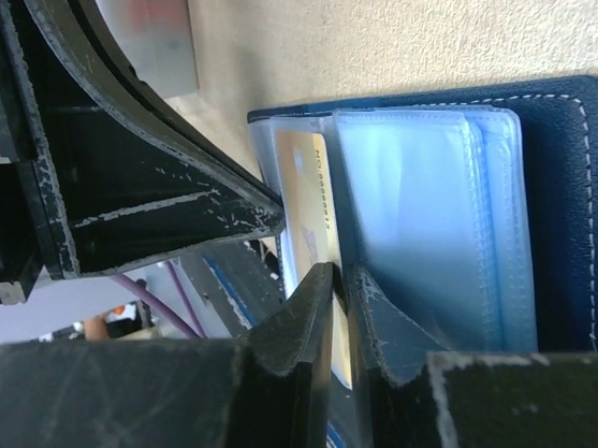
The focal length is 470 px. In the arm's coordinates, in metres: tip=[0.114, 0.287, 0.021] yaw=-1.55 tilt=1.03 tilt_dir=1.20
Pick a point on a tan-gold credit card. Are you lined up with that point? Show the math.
Tan-gold credit card: pixel (305, 178)
Going straight down, the gripper lands at: (375, 265)
Gap right in the image ≈ -0.028 m
Gap up in the image ≈ 0.024 m
Image right, in the arm's axes = (cos(yaw), sin(yaw)) = (cos(-1.55), sin(-1.55)) = (0.021, -1.000)
Image up, in the arm's axes = (-sin(yaw), cos(yaw)) = (1.000, 0.021)
Move = gap right × image right + gap up × image up = -0.028 × (0.021, -1.000) + 0.024 × (1.000, 0.021) = (0.023, 0.029) m
Target = tip + move = (0.114, 0.287) + (0.023, 0.029) = (0.137, 0.316) m
Distance to move = √(0.023² + 0.029²) = 0.037 m
Lined up (within 0.02 m)? 0.037 ≥ 0.02, so no
